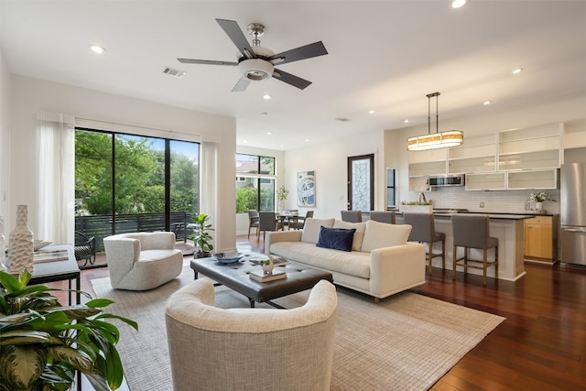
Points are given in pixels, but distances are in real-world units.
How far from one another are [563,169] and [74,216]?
26.9 ft

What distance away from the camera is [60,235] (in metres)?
4.35

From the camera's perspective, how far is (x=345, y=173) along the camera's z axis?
8.30 metres

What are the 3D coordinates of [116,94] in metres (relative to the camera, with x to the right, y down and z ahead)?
(-3.02, -1.73, 4.92)

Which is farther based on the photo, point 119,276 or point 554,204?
point 554,204

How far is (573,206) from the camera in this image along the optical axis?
16.0 ft

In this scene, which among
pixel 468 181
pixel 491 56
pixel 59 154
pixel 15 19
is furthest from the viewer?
pixel 468 181

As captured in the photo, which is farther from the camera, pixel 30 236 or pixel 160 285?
pixel 160 285

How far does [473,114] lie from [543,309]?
4453 mm

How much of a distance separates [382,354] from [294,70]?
348cm

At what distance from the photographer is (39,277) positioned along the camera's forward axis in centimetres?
180

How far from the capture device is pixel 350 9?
8.78 ft

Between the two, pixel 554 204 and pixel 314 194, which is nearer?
pixel 554 204

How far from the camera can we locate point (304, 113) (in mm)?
5949

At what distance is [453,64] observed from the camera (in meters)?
3.77

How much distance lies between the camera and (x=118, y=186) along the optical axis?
5152 millimetres

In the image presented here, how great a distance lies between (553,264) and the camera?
5.19 m

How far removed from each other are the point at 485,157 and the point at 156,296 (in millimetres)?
6760

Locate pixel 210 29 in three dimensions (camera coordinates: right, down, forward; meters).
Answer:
(-0.87, -1.73, 3.00)

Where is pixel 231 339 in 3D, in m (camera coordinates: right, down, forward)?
(-0.22, 0.51, 1.01)

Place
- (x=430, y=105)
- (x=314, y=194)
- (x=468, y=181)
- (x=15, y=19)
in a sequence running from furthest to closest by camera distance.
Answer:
(x=314, y=194) > (x=468, y=181) > (x=430, y=105) > (x=15, y=19)

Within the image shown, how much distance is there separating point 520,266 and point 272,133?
5.95m

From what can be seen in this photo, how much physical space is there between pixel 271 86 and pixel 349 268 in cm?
299
